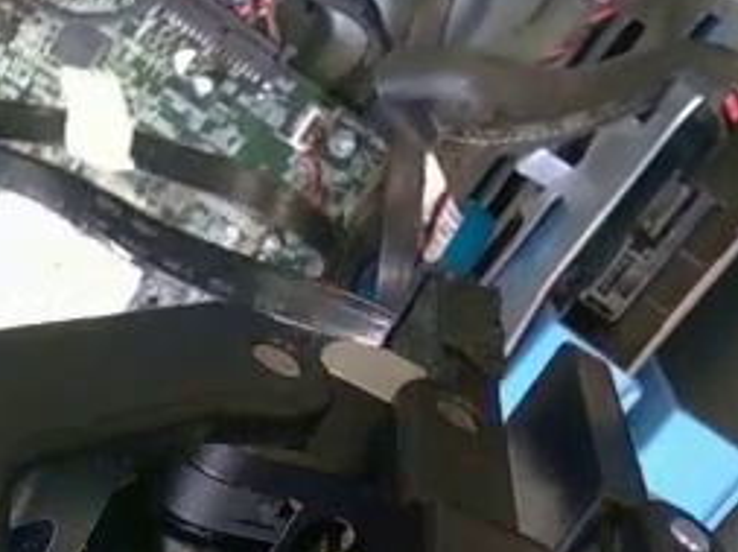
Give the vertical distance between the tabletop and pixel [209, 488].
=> 9.7 inches.
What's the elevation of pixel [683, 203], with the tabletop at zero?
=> 5.7 inches.
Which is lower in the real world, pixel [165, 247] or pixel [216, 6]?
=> Pixel [216, 6].
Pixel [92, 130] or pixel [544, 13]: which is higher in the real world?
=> Pixel [92, 130].
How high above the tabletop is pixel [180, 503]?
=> 9.7 inches.
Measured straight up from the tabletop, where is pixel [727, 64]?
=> 6.0 inches.
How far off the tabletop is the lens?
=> 13.3 inches.
